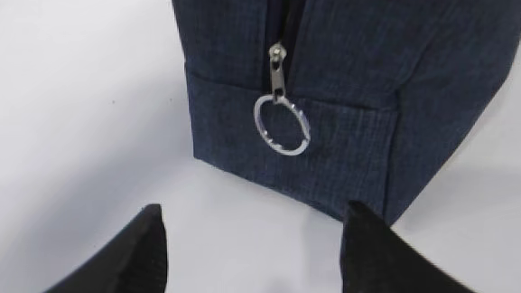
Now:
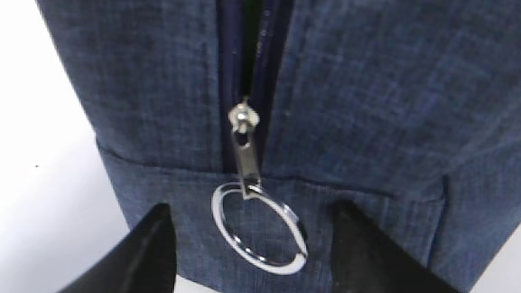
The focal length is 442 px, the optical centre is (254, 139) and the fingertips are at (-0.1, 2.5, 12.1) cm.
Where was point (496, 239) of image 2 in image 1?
[439, 149]
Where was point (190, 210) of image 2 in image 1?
[239, 115]
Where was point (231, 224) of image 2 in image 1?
[264, 127]
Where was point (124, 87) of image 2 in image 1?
[210, 31]
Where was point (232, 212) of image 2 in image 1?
[265, 117]
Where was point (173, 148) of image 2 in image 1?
[233, 72]
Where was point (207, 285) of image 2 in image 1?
[244, 177]
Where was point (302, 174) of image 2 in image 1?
[311, 93]
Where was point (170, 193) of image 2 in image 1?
[227, 102]
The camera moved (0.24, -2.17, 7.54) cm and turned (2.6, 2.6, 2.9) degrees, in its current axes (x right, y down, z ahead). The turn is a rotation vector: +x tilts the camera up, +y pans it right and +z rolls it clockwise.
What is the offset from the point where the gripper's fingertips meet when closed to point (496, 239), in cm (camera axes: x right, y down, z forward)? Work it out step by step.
Match in image 1: (439, 149)
Lens distortion: small
Without the rotation = (439, 149) rotated by (-2.6, -2.6, -2.9) degrees = (417, 160)
Shift in x = 417 - 496 = -79 px
Pixels from centre = 417 - 254 = 163 px
Depth = (focal length × move right - pixels from centre × move ahead) / shift = (442 × 0.24 - 163 × 7.54) / (-79) = (106.08 - 1229.02) / (-79) = -1122.94 / (-79) = 14.2 cm
Right of the camera = (x - centre x) × depth / focal length = (496 - 254) × 14.2 / 442 = 7.8 cm
Down from the camera = (y - centre y) × depth / focal length = (239 - 139) × 14.2 / 442 = 3.2 cm
Offset = (right, down, depth) - fingertips = (7.8, 3.2, 14.2) - (-0.1, 2.5, 12.1) = (7.9, 0.7, 2.1) cm
Would the fingertips close on that exact spot? no
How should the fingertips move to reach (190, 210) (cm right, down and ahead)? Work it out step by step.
Match in image 1: (239, 115)
Lens distortion: small
Without the rotation = (239, 115) rotated by (-2.6, -2.6, -2.9) degrees = (218, 136)
Shift in y = 136 - 210 = -74 px
Pixels from centre = 136 - 139 = -3 px
Depth = (focal length × move down - pixels from centre × move ahead) / shift = (442 × (-2.17) - (-3) × 7.54) / (-74) = (-959.14 - (-22.62)) / (-74) = -936.52 / (-74) = 12.7 cm
Right of the camera = (x - centre x) × depth / focal length = (190 - 254) × 12.7 / 442 = -1.8 cm
Down from the camera = (y - centre y) × depth / focal length = (210 - 139) × 12.7 / 442 = 2.0 cm
Offset = (right, down, depth) - fingertips = (-1.8, 2.0, 12.7) - (-0.1, 2.5, 12.1) = (-1.7, -0.5, 0.6) cm
Would the fingertips close on that exact spot? maybe
